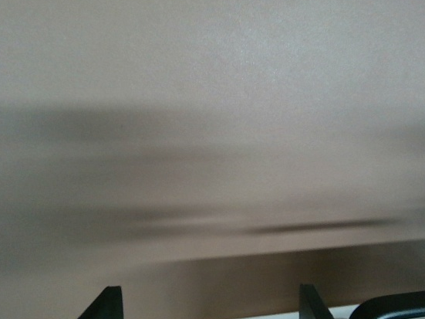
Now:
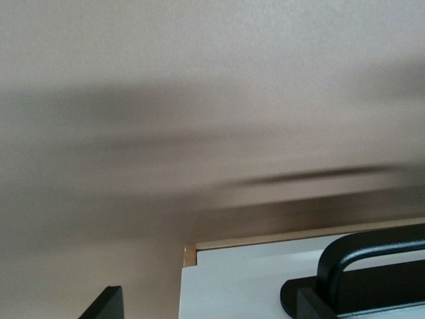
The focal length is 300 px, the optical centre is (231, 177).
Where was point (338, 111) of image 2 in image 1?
[337, 208]
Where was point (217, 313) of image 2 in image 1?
out of view
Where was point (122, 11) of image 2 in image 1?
[160, 125]
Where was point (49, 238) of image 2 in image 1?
[61, 318]
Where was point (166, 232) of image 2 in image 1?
[175, 311]
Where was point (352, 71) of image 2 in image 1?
[350, 176]
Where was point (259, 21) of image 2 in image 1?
[275, 136]
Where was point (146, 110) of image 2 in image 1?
[170, 204]
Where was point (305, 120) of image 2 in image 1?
[309, 215]
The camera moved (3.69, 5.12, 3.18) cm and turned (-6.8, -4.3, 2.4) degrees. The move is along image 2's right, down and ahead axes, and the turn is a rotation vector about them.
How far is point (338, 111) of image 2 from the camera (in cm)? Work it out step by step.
Match in image 1: (337, 208)
Lens distortion: small
With the camera's turn undone = (337, 208) rotated by (6.8, 4.3, -2.4) degrees = (363, 168)
Shift in y = 168 − 111 = 57 px
Pixels from centre = 168 − 177 = -9 px
Depth = (focal length × move down − pixels from centre × move ahead) / shift = (300 × 5.12 − (-9) × 3.18) / 57 = (1536 − (-28.62)) / 57 = 1564.62 / 57 = 27.4 cm
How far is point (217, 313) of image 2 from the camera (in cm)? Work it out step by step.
Match in image 1: out of view, so can't triangulate
Depth by eye ≈ 21.9 cm
